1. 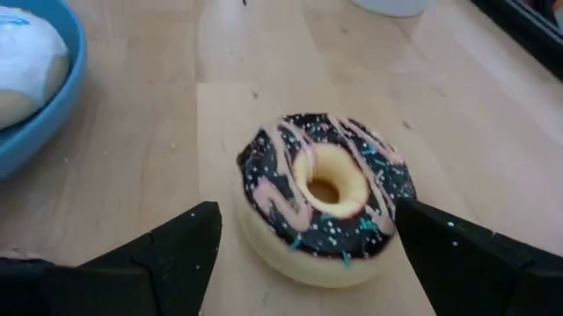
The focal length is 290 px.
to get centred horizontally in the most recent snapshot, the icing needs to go right.
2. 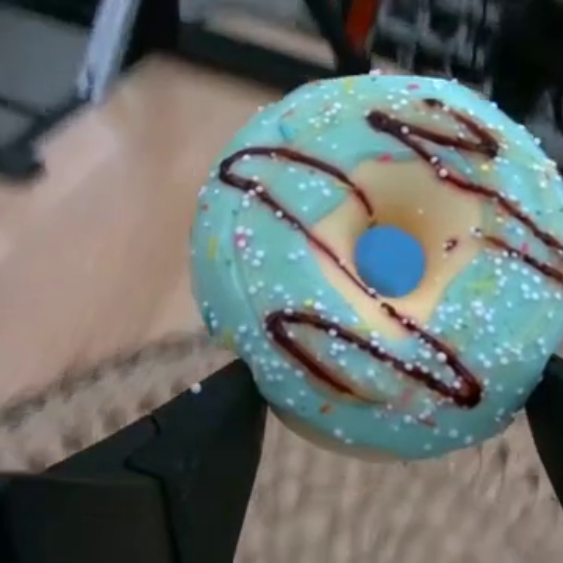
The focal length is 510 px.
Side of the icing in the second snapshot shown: right.
